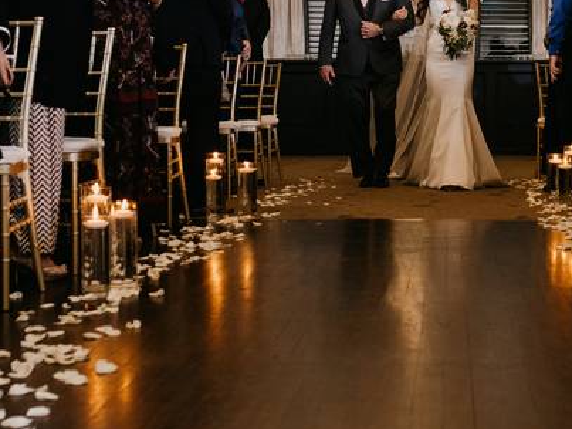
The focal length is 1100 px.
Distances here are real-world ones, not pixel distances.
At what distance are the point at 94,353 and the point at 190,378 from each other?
1.30ft

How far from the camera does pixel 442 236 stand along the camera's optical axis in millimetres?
5074

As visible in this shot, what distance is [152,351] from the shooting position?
303 cm

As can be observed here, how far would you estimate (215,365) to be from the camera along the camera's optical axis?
2870mm

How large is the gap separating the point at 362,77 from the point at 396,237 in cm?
294

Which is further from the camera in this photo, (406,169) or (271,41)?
(271,41)

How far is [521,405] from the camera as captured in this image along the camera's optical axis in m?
2.43

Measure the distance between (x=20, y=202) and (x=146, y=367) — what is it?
1.09m

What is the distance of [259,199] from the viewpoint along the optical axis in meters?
6.97

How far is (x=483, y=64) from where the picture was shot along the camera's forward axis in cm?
1083

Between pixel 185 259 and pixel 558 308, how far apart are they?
171cm

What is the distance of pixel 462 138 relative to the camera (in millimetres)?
7505

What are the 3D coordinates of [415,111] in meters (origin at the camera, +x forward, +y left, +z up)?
(8.22, -0.96, 0.77)

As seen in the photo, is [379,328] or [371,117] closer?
[379,328]

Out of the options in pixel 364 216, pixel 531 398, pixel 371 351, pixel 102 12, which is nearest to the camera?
pixel 531 398

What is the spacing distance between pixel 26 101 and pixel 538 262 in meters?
2.02

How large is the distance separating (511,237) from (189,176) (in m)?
1.83

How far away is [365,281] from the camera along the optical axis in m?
3.99

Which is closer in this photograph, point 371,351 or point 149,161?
point 371,351

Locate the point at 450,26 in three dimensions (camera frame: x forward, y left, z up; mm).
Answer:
(7534, -1133, 1302)

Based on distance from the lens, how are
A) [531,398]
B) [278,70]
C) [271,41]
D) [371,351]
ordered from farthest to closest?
[271,41] > [278,70] > [371,351] > [531,398]

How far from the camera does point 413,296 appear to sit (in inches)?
146

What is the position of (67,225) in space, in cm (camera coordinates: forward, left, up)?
(454, 85, -4)
